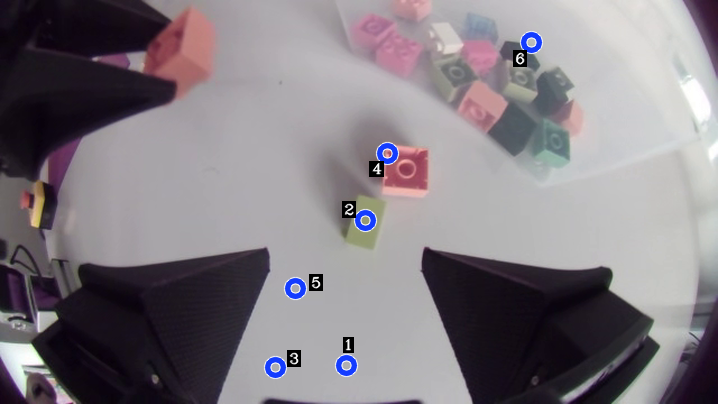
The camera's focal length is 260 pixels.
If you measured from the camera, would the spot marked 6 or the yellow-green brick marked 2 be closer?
the spot marked 6
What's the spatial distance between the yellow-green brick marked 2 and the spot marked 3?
141 mm
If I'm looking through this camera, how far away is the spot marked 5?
177 mm
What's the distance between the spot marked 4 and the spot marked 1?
161 mm
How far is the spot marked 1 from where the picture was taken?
159 mm
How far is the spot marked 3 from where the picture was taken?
161 mm
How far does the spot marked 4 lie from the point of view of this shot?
176 mm
